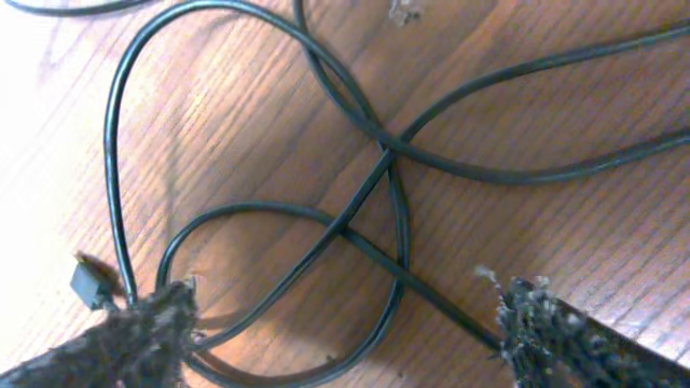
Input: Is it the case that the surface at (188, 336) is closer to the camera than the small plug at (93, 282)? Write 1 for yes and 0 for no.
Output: 1
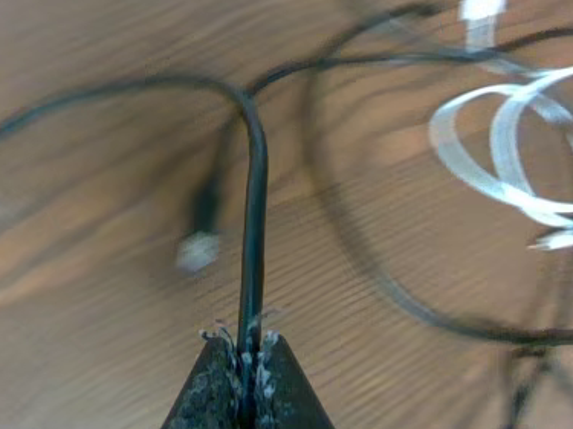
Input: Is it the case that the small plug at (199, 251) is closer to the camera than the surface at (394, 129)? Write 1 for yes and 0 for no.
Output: 1
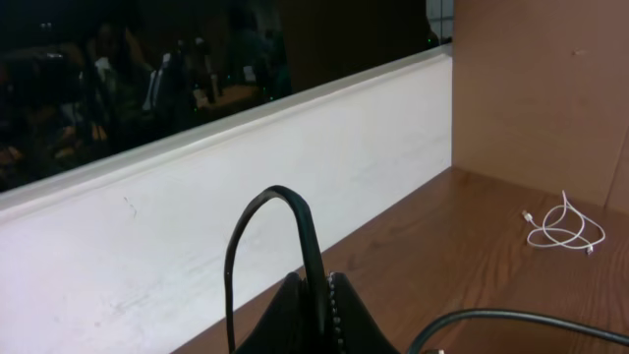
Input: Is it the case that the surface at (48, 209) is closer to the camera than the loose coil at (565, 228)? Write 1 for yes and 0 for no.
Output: 1
